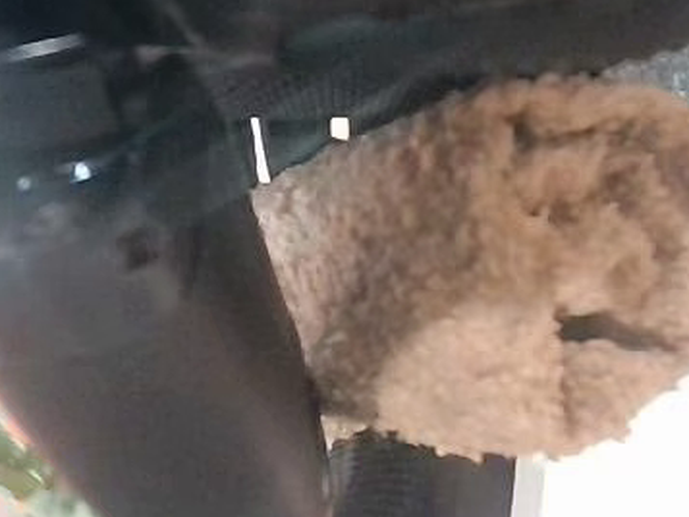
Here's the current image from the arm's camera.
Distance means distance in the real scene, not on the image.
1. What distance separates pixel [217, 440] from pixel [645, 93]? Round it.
Around 8cm.
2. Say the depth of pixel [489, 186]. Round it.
The camera is 9cm from pixel [489, 186].
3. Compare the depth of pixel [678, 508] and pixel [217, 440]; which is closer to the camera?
It looks like pixel [217, 440] is nearer.
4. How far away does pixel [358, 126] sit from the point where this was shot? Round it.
Estimated at 9cm.
